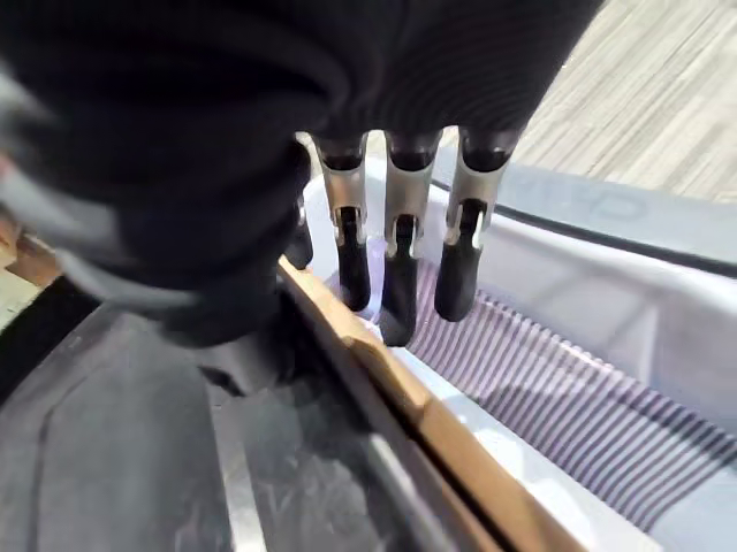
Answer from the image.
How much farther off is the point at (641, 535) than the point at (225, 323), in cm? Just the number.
11.9

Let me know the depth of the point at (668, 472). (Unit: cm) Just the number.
19.0

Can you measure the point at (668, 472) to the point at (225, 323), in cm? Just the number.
24.0

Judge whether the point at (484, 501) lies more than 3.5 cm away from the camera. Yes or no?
Yes

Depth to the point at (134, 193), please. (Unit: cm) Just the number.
5.4

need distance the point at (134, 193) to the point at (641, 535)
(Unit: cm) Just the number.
28.5

